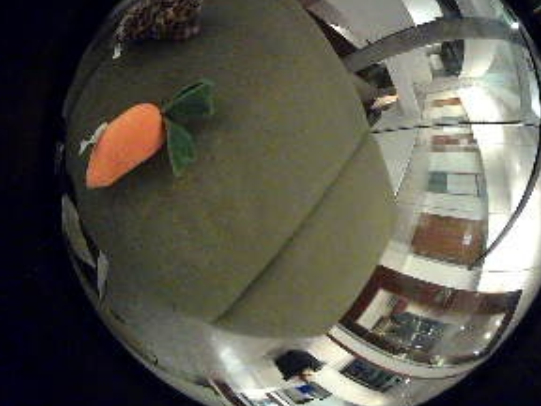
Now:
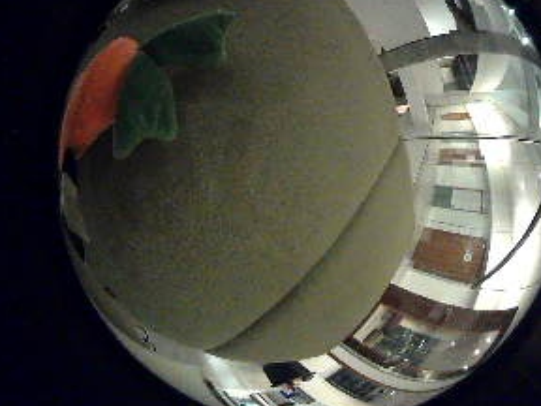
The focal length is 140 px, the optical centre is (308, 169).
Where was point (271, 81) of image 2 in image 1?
[245, 115]
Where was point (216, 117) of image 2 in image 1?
[215, 144]
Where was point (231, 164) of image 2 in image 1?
[227, 170]
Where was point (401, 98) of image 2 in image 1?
[389, 88]
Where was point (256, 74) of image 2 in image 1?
[234, 112]
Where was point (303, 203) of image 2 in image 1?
[275, 191]
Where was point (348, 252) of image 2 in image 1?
[320, 229]
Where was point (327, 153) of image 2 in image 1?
[290, 156]
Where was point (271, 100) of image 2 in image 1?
[246, 128]
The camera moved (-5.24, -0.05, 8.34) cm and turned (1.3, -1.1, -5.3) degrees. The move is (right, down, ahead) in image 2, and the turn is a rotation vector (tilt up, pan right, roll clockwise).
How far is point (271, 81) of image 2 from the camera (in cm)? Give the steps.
Same point in image 1: (245, 115)
Lens distortion: too large to triangulate
Depth: about 12.9 cm
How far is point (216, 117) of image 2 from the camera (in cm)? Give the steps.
Same point in image 1: (215, 144)
Lens distortion: too large to triangulate
Depth: about 10.2 cm
